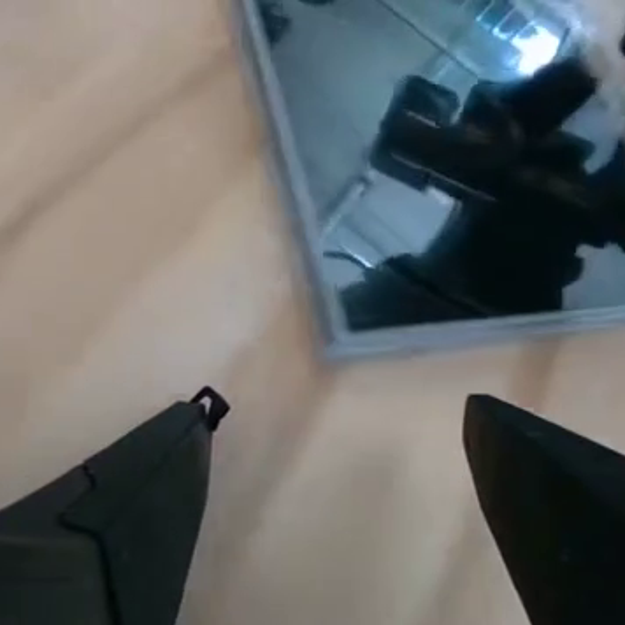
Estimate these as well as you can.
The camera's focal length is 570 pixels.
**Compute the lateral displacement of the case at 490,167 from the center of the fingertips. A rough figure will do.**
My estimate is 49 mm to the right.

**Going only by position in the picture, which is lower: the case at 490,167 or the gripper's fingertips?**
The gripper's fingertips are lower in the picture.

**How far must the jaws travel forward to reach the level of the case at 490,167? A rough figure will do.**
I'd say 73 mm.

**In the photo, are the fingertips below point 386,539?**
No.

